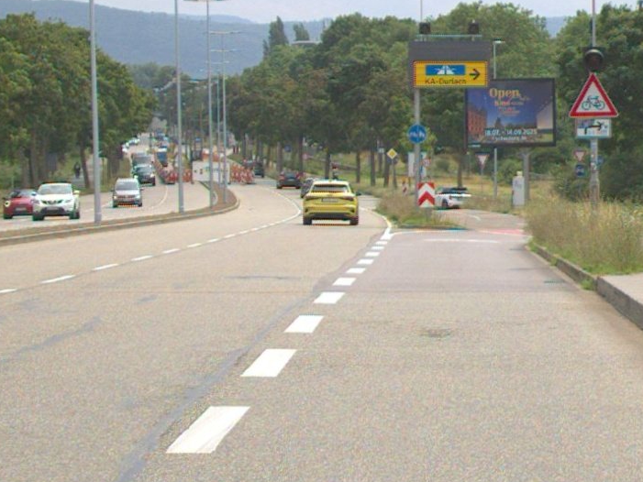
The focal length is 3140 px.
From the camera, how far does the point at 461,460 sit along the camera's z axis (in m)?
16.2

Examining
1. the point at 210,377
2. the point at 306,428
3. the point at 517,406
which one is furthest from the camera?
the point at 210,377

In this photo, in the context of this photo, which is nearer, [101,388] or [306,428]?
[306,428]

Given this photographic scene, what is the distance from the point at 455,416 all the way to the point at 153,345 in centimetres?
668

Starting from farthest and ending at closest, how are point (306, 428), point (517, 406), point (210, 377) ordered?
point (210, 377) → point (517, 406) → point (306, 428)

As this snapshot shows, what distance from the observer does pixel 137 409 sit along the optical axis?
19205mm

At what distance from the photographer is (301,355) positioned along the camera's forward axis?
79.6ft

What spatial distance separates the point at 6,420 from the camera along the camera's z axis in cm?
1819

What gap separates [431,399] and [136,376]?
2.59m

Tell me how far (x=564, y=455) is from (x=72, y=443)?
2688 millimetres

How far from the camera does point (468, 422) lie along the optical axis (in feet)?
61.0

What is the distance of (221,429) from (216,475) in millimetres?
2443

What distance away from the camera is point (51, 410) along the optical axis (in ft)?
62.4

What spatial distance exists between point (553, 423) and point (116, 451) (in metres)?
3.13

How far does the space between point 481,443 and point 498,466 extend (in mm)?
1234

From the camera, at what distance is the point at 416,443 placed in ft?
56.2

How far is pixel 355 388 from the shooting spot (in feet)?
68.8

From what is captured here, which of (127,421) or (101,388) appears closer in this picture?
(127,421)

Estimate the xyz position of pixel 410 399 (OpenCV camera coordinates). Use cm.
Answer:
(57, 101, 2014)

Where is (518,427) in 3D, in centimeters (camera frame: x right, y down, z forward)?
(114, 108, 1817)

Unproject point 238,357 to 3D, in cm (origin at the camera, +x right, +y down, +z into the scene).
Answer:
(-64, 89, 2417)

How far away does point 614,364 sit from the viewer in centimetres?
2351
